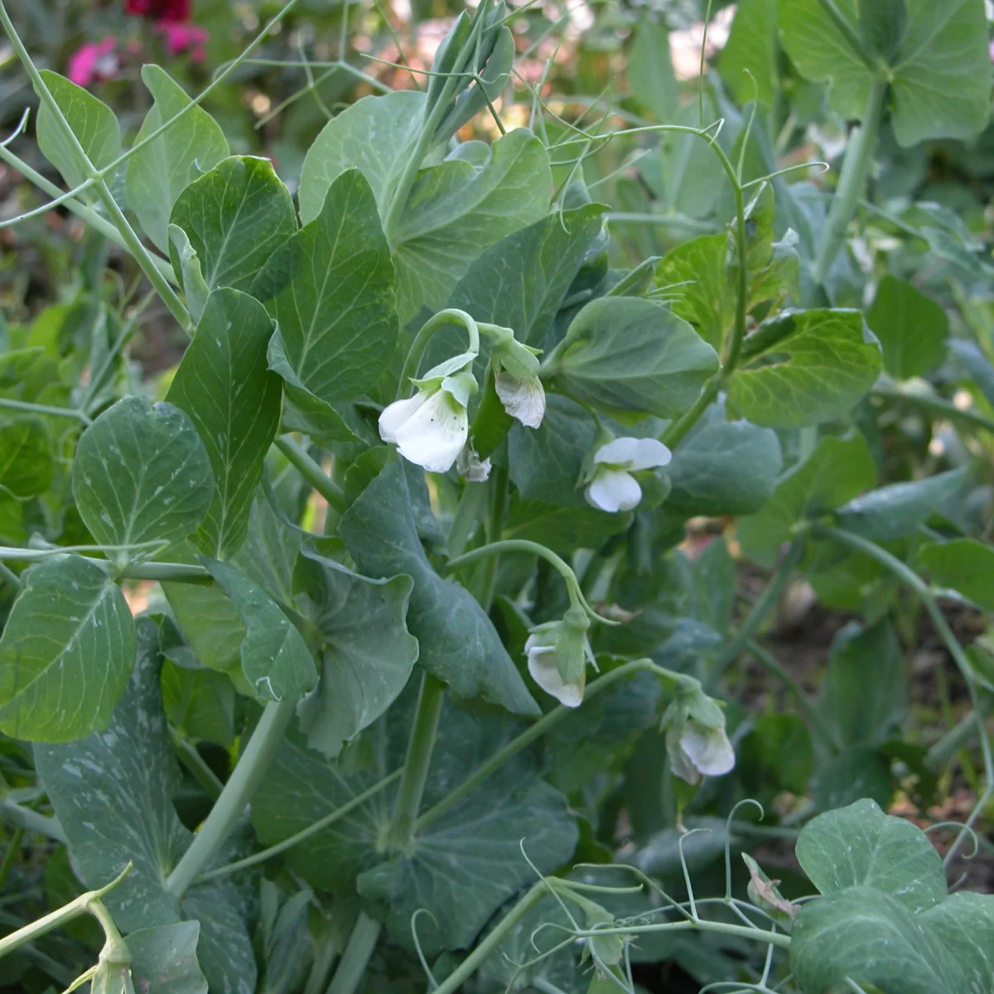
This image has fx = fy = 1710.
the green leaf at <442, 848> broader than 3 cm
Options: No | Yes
Yes
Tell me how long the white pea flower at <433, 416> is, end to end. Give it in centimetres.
2.2 cm
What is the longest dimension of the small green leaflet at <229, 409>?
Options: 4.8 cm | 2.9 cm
4.8 cm
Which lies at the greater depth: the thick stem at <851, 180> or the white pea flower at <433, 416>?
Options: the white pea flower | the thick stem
the thick stem
